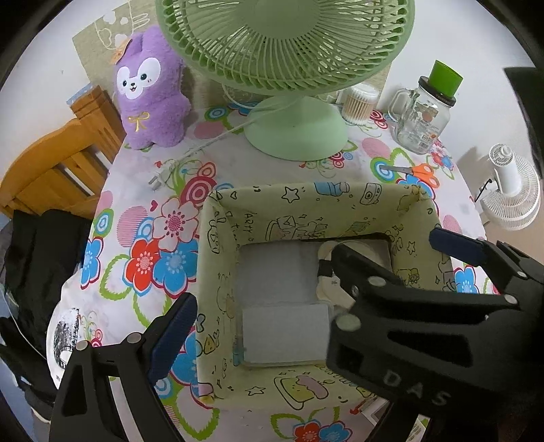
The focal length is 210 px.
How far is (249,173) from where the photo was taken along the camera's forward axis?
27.6cm

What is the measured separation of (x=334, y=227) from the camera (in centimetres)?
19.6

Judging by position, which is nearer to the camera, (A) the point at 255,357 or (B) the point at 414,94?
(A) the point at 255,357

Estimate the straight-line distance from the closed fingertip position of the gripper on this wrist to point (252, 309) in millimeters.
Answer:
51

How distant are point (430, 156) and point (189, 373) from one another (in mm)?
527

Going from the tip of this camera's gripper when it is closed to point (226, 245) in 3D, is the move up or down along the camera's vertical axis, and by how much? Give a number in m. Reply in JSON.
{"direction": "up", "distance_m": 0.028}

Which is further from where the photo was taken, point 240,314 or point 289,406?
point 240,314

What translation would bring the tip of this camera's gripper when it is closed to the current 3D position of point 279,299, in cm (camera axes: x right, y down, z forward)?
(0.6, 2.8, 7.6)

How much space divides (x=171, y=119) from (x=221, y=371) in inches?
13.30

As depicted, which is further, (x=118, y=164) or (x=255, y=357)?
(x=118, y=164)

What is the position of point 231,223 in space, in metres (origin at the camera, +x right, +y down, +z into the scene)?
(-0.037, -0.012, 0.180)

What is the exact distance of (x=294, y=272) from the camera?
216 millimetres

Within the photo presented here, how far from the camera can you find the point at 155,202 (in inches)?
10.25

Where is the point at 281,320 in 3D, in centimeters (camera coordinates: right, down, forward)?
(0.6, 7.0, 16.7)

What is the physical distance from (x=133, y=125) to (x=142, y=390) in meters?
0.359

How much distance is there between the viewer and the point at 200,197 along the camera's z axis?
0.262 m

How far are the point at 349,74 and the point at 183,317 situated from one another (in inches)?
9.24

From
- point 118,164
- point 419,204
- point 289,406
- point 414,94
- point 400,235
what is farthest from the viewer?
point 118,164

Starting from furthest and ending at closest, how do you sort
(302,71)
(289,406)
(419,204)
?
(419,204) > (302,71) > (289,406)

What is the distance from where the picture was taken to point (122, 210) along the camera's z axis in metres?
0.256

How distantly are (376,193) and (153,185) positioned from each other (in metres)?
0.293

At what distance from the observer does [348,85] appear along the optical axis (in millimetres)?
162

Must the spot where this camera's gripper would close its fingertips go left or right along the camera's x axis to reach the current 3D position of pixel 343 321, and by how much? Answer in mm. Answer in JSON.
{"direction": "right", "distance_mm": 21}

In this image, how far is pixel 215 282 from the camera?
0.444 feet

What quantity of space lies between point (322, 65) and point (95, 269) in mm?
368

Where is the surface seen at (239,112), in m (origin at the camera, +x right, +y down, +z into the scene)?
(-0.064, -0.234, 0.336)

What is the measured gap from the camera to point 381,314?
6.4 cm
